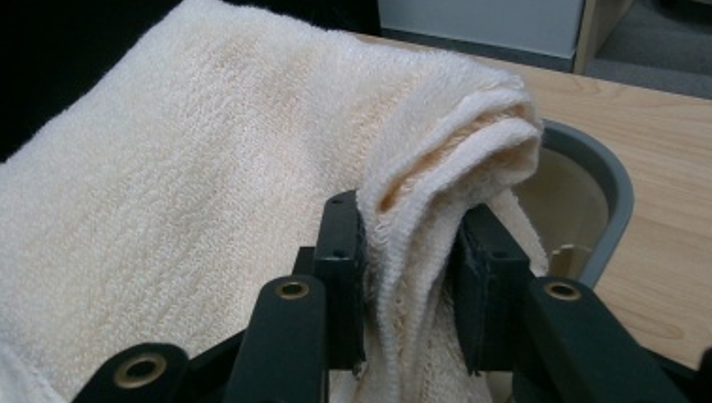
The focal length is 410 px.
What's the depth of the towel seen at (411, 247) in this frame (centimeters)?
About 8.4 centimeters.
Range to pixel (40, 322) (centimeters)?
About 11.0 centimeters.
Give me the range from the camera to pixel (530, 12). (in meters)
About 1.209 meters.
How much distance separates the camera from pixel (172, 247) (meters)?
About 0.109 meters.
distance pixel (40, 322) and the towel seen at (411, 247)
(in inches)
About 4.0 inches.
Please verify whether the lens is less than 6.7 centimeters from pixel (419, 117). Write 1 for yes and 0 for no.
0
